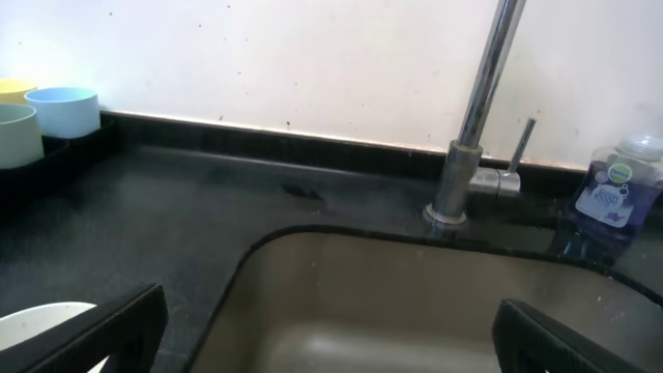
- nearer the camera? the point at 193,249 or the point at 419,47
A: the point at 193,249
B: the point at 419,47
- A
- Can you tell how far the point at 344,21 is from the camera?
A: 4.6 cm
B: 42.8 cm
C: 20.4 cm
D: 9.7 cm
- B
- What is the depth value of the point at 376,31?
A: 72.3 cm
B: 43.0 cm
C: 25.6 cm
- B
- What distance separates the point at 419,47 from the point at 376,31?
A: 3.4 cm
B: 9.9 cm
C: 5.8 cm
- C
- Work out how far the point at 268,191 is from the camera's viewpoint.
A: 44.0 cm
B: 87.5 cm
- A
- If I'm looking through this camera, how far away is the point at 397,39?
A: 43.3 cm
B: 61.8 cm
C: 88.1 cm
- A
